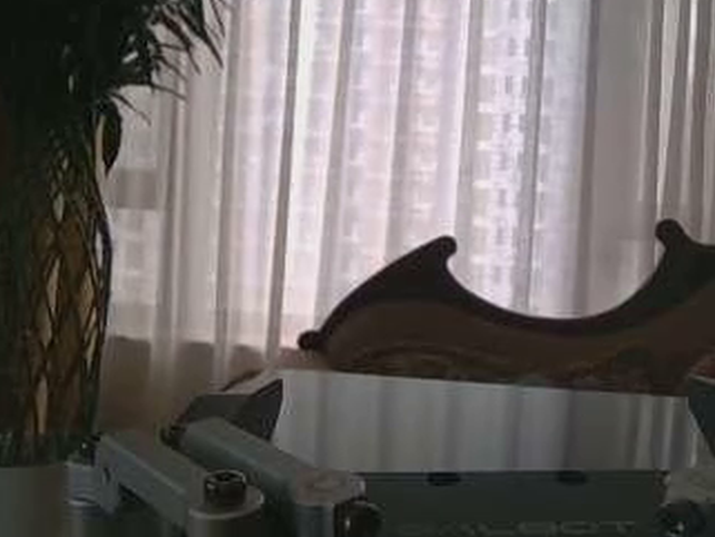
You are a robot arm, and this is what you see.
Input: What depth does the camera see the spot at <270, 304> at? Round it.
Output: 279 cm
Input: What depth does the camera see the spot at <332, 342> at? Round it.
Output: 212 cm
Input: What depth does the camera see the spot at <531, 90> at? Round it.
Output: 263 cm
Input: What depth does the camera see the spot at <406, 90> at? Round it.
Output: 268 cm
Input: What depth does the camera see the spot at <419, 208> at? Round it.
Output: 270 cm
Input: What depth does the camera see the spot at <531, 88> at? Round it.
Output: 263 cm
